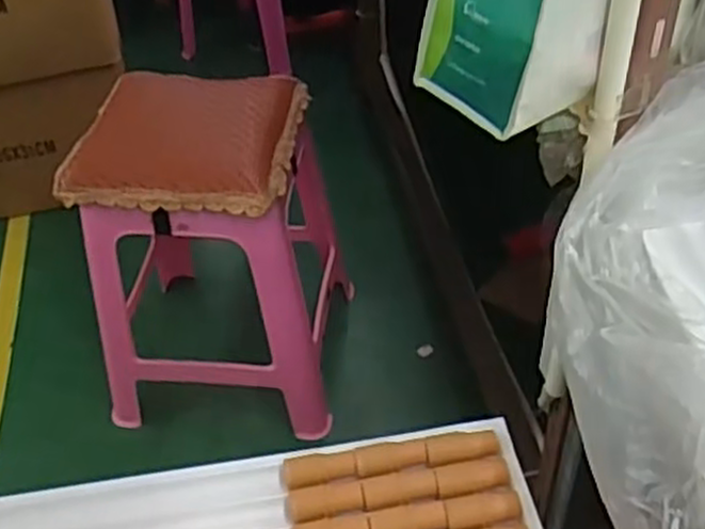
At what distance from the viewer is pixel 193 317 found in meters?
1.604

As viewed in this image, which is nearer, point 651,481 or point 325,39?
point 651,481

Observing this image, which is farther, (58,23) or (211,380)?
(58,23)

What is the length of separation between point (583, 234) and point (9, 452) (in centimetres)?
110.9

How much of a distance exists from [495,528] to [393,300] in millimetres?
956

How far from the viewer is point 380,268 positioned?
1616mm

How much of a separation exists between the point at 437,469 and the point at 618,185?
257 mm

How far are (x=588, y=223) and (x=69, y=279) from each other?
1276 millimetres

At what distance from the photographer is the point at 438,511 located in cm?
63.1

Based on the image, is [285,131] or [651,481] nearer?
[651,481]

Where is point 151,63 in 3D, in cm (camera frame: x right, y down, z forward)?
(-59.5, -59.6, 248.1)

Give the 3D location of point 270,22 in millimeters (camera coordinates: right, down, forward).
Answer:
(-204, -600, 2083)

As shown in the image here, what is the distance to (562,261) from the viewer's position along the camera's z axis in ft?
1.878

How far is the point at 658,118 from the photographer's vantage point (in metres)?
0.581

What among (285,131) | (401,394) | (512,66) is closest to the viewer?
(512,66)

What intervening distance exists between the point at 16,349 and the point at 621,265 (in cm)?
123.0

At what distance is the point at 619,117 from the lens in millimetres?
648

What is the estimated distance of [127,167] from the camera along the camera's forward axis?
110.0 cm

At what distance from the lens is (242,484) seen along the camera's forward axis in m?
0.677

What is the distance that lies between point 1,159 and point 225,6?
0.780m

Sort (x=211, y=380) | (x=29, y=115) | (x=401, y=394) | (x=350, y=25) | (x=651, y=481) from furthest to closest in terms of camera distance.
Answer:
(x=350, y=25) > (x=29, y=115) > (x=401, y=394) > (x=211, y=380) > (x=651, y=481)

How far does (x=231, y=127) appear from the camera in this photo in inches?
45.49

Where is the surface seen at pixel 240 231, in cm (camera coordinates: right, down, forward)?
(-14.6, -4.2, 109.0)
